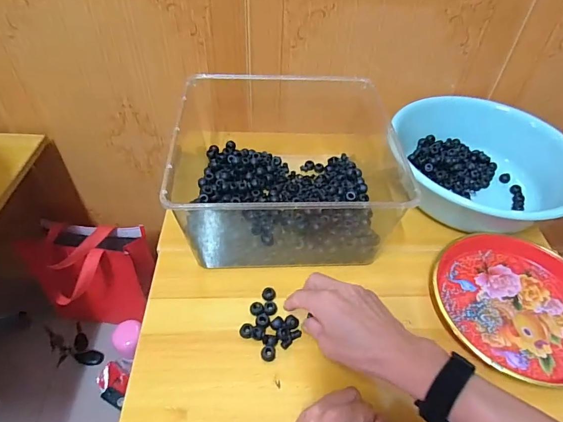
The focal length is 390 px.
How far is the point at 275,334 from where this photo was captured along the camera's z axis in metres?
0.468

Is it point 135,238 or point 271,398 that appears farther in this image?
point 135,238

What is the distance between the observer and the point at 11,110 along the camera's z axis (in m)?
0.689

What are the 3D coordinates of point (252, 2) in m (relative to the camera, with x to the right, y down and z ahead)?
(-0.042, -0.305, 0.577)

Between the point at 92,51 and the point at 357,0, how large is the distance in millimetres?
419

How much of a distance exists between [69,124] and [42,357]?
0.565 meters

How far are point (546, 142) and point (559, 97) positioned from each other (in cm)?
14.7

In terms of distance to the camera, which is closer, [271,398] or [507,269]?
[271,398]

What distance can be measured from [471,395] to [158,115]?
0.640m

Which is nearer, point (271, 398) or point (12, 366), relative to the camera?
point (271, 398)

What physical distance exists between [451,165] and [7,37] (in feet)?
2.401

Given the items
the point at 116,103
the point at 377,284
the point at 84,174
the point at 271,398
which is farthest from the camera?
the point at 84,174

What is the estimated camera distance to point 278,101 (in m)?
0.702

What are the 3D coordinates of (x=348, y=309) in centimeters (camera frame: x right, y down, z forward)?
(6.6, 9.7, 37.6)

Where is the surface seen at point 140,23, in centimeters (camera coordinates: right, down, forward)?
(-21.1, -28.1, 59.4)

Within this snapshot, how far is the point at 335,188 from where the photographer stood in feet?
2.013

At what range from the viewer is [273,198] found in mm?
614

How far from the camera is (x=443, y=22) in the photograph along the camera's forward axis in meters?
0.602

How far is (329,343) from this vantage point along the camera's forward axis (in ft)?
1.275

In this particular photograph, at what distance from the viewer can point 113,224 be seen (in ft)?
2.938

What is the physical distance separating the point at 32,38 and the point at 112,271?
46.0 centimetres

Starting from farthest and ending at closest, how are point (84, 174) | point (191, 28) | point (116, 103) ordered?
point (84, 174)
point (116, 103)
point (191, 28)

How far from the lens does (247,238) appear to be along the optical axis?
1.767 ft
